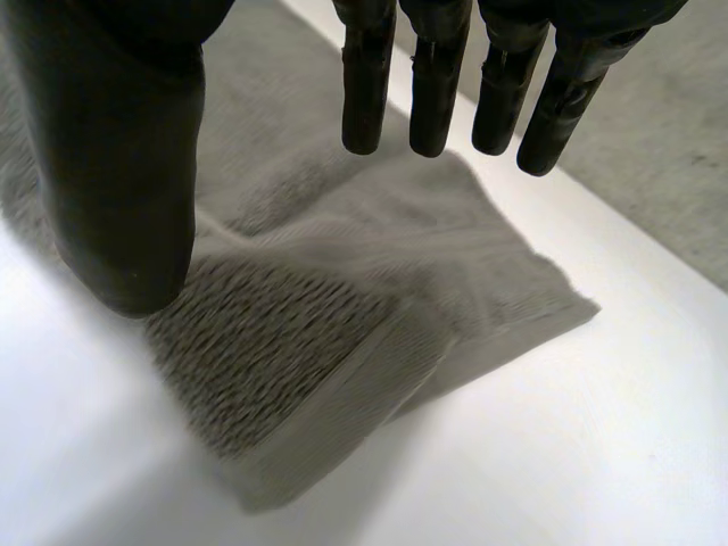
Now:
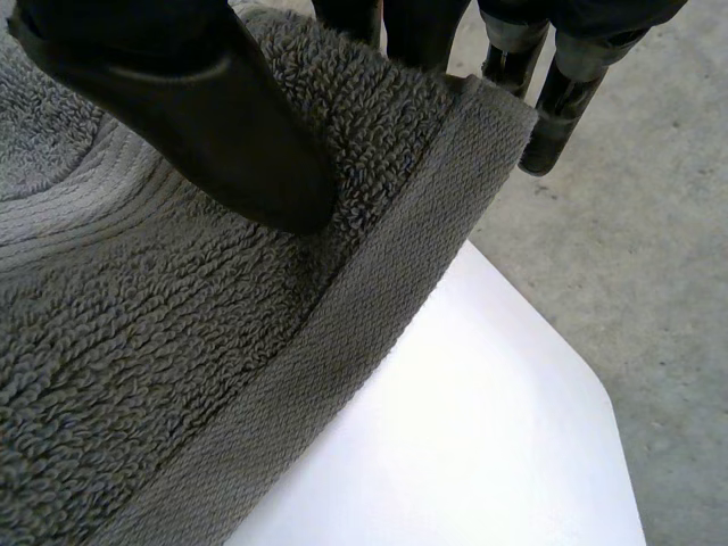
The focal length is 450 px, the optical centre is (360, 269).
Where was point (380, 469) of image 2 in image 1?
[591, 384]
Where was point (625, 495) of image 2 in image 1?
out of view
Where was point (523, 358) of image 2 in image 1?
[694, 318]
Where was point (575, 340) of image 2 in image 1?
out of view
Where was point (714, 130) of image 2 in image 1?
out of view
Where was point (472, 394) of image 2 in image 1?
[651, 342]
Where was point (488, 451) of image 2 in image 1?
[672, 384]
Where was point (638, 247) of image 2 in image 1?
out of view
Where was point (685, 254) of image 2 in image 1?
out of view
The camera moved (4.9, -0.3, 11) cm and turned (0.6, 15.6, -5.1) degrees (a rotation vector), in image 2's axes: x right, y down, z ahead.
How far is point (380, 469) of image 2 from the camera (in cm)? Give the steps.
Match in image 1: (591, 384)
Lens distortion: small
Corrected for the turn = (591, 384) rotated by (-0.6, -15.6, 5.1) degrees = (443, 392)
Shift in y = 392 - 469 = -77 px
Pixels from centre = 392 - 269 = 123 px
Depth = (focal length * move down - pixels from centre * move ahead) / shift = (450 * (-0.3) - 123 * 11) / (-77) = (-135 - 1353) / (-77) = -1488 / (-77) = 19.3 cm
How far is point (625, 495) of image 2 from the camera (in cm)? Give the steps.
Match in image 1: out of view, so can't triangulate
Estimated depth ~ 37.6 cm
